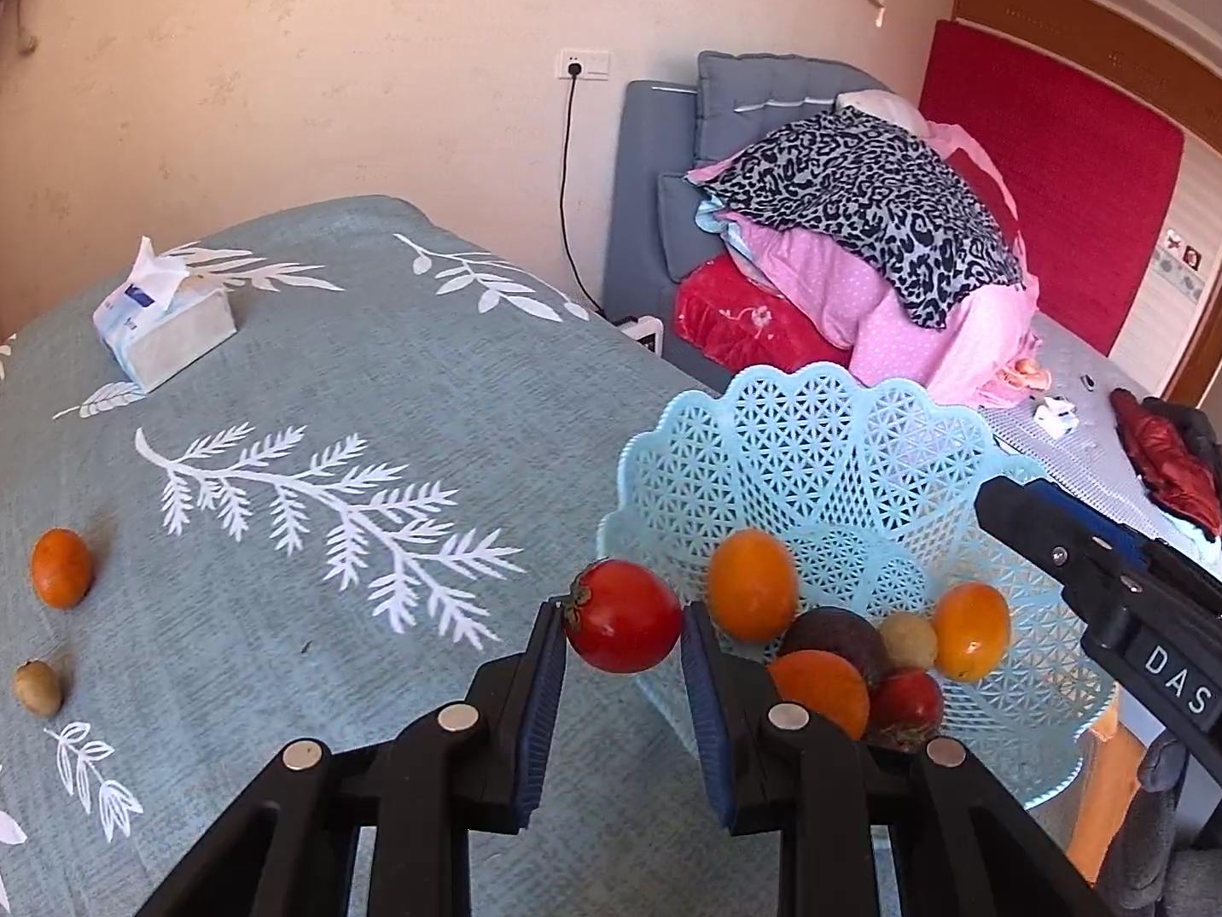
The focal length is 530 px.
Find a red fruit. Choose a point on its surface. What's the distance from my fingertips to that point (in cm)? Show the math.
Where the fingertips would meet: pixel (620, 621), depth ≈ 13.1 cm
Red fruit: pixel (629, 629), depth ≈ 11.2 cm
Forward = object depth − fingertip depth = 11.2 − 13.1 = -1.9 cm
Right of the fingertips ≈ 0.2 cm
Down from the fingertips ≈ -0.3 cm
Distance = √(forward² + right² + down²) = √((-1.9)² + 0.2² + (-0.3)²) = 1.9 cm
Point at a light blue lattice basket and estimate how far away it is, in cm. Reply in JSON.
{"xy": [800, 450], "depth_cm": 25.0}
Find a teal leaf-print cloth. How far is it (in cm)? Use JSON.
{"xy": [330, 365], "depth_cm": 29.3}
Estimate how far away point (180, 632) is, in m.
0.161
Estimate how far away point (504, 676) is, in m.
0.093
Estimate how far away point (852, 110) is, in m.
1.257
